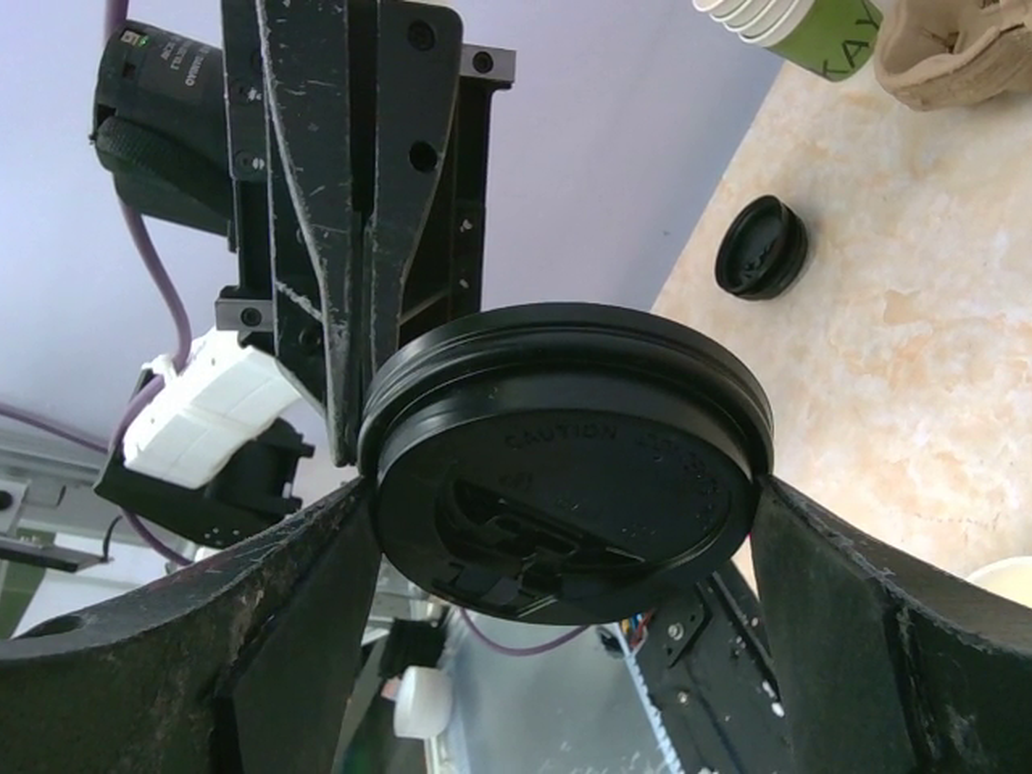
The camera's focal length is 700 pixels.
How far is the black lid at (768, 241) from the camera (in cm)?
59.6
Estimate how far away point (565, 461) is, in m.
0.125
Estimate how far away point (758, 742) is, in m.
0.507
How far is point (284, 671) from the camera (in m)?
0.093
